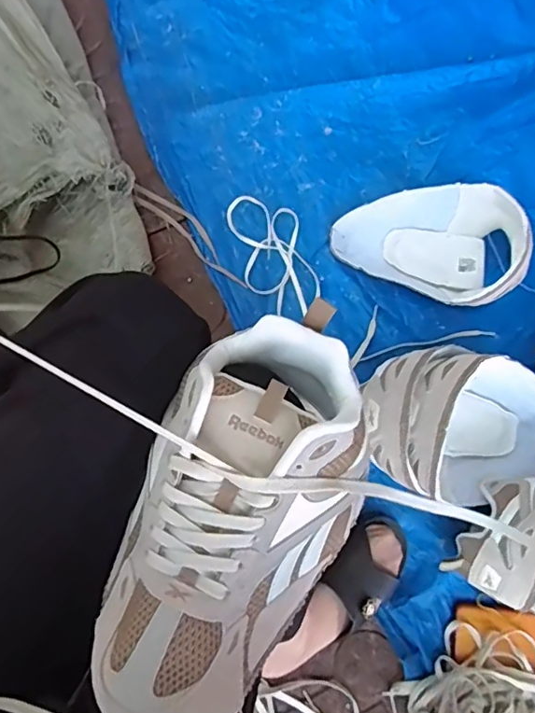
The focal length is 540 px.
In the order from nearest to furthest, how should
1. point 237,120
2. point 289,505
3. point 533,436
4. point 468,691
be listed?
point 289,505, point 468,691, point 533,436, point 237,120

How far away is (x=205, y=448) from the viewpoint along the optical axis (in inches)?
12.19

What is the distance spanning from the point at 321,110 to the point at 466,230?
0.902 ft

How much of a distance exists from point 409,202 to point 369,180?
0.08m

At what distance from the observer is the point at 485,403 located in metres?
0.69

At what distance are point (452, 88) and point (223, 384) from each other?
2.336ft

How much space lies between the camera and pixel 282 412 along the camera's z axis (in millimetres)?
323

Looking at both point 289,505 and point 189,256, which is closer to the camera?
point 289,505

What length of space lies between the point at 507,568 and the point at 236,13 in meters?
0.84

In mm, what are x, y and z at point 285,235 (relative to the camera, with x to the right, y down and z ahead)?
(25, -170, 762)

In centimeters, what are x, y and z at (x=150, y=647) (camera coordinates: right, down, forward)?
(-6.3, 15.6, 29.3)

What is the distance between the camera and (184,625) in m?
0.30

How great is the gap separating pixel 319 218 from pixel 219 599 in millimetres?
589

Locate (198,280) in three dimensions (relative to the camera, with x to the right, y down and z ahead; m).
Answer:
(-0.096, -0.105, 0.750)

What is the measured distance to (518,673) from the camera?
2.109ft

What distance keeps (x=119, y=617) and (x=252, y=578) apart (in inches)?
3.18

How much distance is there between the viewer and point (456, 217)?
2.446 feet

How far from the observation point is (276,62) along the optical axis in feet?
2.67

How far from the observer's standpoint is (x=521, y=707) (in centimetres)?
62.0

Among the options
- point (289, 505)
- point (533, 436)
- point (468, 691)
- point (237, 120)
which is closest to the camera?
point (289, 505)

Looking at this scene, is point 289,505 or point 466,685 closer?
point 289,505

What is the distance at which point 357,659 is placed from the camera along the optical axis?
67.2 cm

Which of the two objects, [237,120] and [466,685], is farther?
[237,120]
